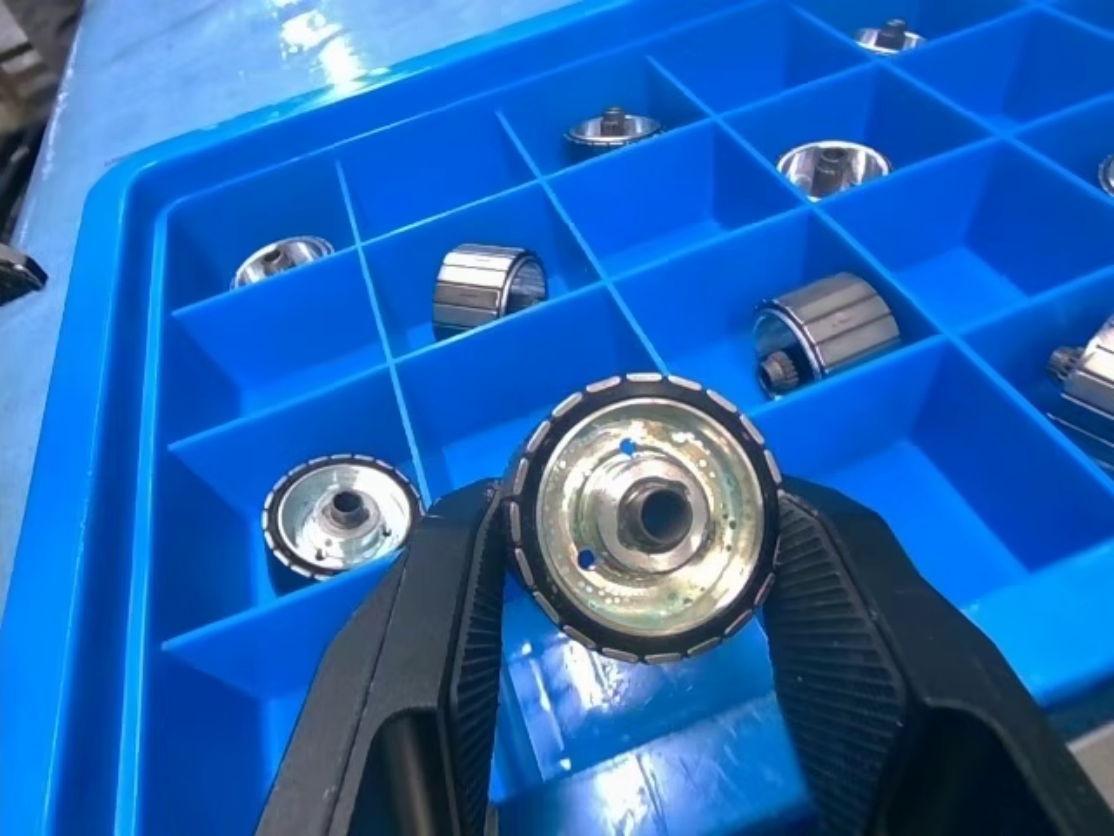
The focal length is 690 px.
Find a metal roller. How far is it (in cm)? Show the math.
Position in the image: (832, 323)
Endpoints: (757, 355), (884, 302)
Size in pixels = sqrt((884 - 757)^2 + (355 - 302)^2) = 138 px
Actual size ≈ 3.1 cm
Depth = focal length * actual size / size in pixels = 690 * 3.1 / 138 = 15.5 cm
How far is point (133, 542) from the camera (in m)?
0.132
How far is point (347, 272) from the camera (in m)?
0.191
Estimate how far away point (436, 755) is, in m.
0.063
